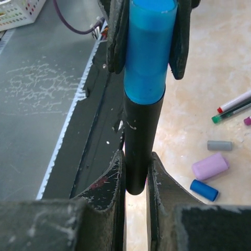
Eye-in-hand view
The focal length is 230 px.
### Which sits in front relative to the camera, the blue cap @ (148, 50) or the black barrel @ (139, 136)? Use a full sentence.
Between the blue cap @ (148, 50) and the black barrel @ (139, 136), the one closer to the camera is the blue cap.

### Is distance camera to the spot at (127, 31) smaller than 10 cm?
yep

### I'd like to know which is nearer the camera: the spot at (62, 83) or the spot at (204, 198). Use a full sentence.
Looking at the spot at (62, 83) and the spot at (204, 198), what sits nearer the lens is the spot at (204, 198).

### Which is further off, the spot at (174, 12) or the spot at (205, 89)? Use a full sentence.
Between the spot at (174, 12) and the spot at (205, 89), the more distant from the lens is the spot at (205, 89).

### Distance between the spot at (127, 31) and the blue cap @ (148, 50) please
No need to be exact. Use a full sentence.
The distance from the spot at (127, 31) to the blue cap @ (148, 50) is 1 cm.

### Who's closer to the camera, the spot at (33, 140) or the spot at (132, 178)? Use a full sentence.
The nearer to the camera, of the spot at (33, 140) and the spot at (132, 178), is the spot at (132, 178).

